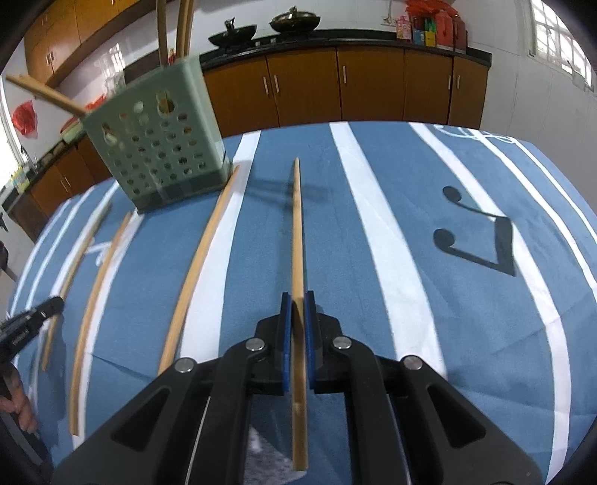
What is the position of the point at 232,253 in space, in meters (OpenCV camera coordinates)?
(-0.050, 0.008, 0.171)

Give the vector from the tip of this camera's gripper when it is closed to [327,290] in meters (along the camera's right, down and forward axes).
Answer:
(0.017, -0.007, 0.011)

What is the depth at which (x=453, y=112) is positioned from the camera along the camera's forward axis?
1.13 meters

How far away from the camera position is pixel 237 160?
267 mm

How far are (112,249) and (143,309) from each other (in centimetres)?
11.0

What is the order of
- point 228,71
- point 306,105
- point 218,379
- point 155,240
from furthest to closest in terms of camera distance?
1. point 306,105
2. point 228,71
3. point 155,240
4. point 218,379

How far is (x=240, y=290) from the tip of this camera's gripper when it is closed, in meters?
0.04

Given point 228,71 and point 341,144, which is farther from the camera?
point 228,71

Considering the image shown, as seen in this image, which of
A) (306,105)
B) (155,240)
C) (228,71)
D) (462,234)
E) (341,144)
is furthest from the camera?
(306,105)

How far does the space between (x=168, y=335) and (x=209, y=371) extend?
90mm

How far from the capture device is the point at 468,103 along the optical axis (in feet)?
3.47

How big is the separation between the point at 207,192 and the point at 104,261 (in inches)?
5.65

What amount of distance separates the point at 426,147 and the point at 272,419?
0.32 metres

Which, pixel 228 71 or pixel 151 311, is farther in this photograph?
pixel 228 71

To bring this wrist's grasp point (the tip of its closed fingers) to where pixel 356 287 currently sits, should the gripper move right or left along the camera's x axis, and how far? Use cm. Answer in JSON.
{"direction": "right", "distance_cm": 3.6}

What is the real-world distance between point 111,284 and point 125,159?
0.13m

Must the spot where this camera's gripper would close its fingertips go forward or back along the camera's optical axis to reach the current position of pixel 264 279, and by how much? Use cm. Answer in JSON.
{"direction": "forward", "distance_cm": 2.2}

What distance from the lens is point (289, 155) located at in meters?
0.26

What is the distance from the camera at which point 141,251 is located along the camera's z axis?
0.618ft

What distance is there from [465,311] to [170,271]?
0.720ft

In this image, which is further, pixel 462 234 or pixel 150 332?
pixel 462 234

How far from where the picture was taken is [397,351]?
0.355 ft

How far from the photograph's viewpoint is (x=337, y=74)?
1.00 m

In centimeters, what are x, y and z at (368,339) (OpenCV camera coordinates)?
(4.0, 5.4, 11.6)

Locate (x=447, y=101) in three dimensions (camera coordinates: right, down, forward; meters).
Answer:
(1.010, -0.952, 1.072)

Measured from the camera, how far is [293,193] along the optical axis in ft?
0.66

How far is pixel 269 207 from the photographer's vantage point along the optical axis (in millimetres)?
199
